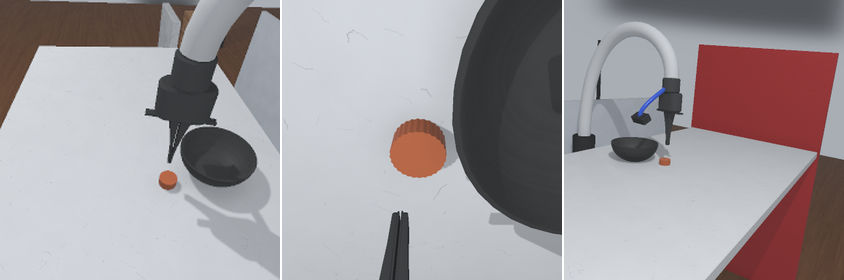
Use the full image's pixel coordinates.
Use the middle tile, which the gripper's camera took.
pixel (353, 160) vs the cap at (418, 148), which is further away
Pixel (353, 160), I'd say.
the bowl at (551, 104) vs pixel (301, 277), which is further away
Pixel (301, 277), I'd say.
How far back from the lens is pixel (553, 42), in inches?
I'd say 5.5 inches.
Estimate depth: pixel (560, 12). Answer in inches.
The camera is 5.1 inches from pixel (560, 12).
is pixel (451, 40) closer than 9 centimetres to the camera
No.
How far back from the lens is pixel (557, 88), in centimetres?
Its depth is about 15.4 centimetres.
